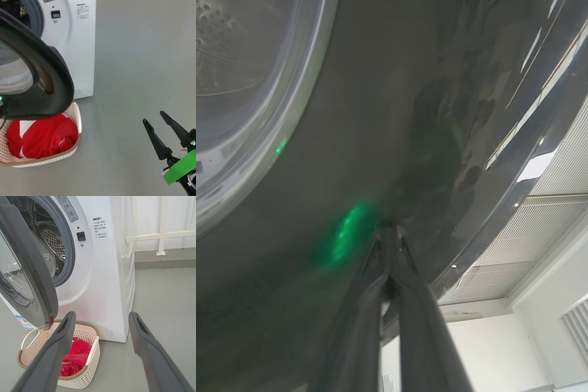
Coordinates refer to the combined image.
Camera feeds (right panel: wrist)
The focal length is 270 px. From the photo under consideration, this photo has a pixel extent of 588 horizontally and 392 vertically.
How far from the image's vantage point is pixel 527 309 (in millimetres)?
2451

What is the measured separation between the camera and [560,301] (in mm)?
2145

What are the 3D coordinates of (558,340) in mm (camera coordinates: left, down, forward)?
(-1375, 1191, 2150)

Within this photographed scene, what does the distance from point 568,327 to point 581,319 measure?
142 mm

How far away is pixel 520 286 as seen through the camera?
2516 millimetres

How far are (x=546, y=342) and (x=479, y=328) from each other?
21.72 inches

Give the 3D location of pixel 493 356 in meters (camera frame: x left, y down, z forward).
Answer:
(-0.867, 1.367, 2.245)

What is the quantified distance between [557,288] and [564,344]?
442 mm

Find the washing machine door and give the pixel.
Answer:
(367, 108)

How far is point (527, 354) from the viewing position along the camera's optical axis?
228.1 cm

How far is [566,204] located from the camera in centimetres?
186.3

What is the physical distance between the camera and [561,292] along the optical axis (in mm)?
2135

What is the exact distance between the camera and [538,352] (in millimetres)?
2308

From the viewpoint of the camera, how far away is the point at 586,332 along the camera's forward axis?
1.951 meters
